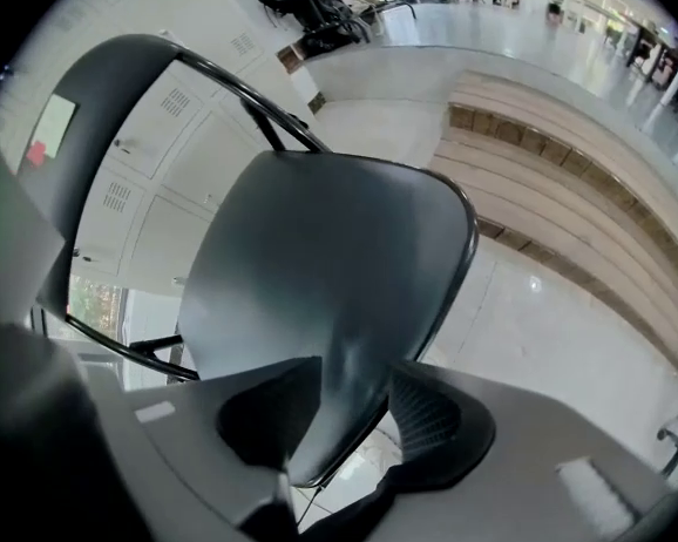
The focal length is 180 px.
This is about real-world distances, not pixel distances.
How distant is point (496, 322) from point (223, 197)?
96.0cm

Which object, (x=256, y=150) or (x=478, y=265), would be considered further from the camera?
(x=256, y=150)

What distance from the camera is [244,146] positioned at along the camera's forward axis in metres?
0.51

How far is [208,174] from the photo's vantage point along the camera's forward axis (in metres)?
0.46

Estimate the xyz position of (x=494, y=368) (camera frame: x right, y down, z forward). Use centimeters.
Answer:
(45.6, 29.5, 37.1)

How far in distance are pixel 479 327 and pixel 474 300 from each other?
8.3 cm

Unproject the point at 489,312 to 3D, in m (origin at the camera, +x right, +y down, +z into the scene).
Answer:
(0.445, 0.124, 0.412)

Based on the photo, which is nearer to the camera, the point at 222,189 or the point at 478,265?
the point at 478,265

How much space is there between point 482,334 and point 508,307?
0.385 ft

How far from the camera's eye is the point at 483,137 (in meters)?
0.41

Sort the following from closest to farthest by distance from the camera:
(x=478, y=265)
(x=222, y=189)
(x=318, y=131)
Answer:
(x=478, y=265) → (x=222, y=189) → (x=318, y=131)

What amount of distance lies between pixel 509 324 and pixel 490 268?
18.4 centimetres

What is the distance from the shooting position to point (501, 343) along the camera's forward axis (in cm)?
37.9

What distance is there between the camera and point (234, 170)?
523 millimetres

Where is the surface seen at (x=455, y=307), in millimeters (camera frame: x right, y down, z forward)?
(345, 110, 456)

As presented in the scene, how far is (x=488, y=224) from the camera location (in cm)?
39.4

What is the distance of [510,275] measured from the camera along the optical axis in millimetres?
402

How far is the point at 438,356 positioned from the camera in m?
0.43

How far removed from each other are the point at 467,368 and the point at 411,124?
3.344 ft

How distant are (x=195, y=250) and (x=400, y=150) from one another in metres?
0.88

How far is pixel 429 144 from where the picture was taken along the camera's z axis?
2.010ft

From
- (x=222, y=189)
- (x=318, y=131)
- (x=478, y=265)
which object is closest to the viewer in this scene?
(x=478, y=265)
